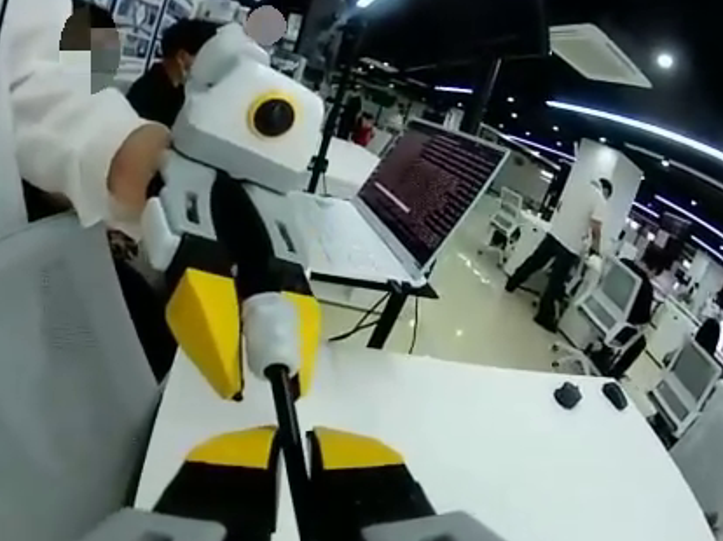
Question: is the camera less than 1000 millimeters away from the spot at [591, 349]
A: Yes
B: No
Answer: B

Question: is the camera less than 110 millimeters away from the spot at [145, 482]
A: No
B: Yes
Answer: A

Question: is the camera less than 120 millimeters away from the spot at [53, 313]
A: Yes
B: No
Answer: B

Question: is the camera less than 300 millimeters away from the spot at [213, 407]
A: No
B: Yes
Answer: A

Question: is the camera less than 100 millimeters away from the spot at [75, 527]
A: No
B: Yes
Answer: A

